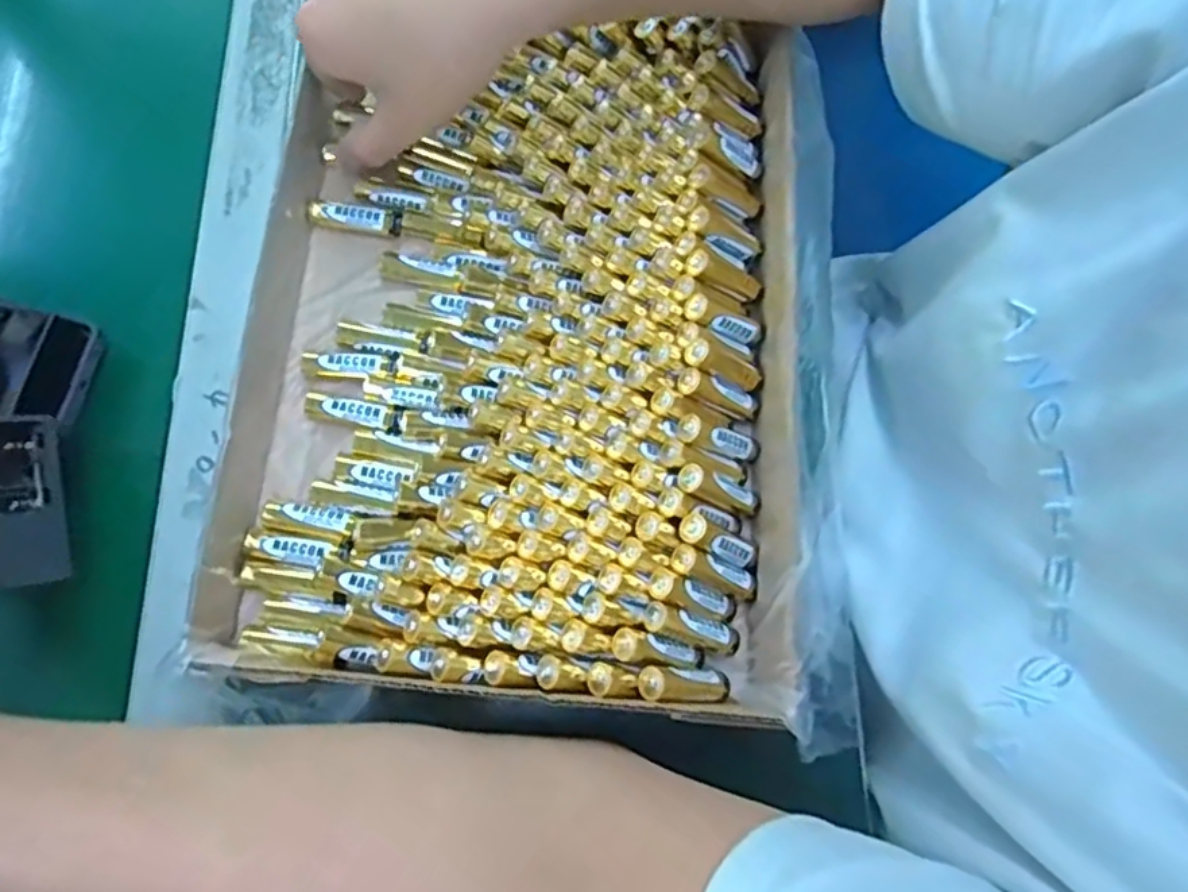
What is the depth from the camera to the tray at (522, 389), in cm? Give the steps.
Edges: (621, 25), (625, 710)
Physical span parallel to the image plane ≈ 34.6 cm
Span in the image = √((625 − 621)² + (710 − 25)²) = 685 px
Focal length ≈ 770 px
Depth = focal length × physical span / span in the image = 770 × 34.6 / 685 = 38.9 cm
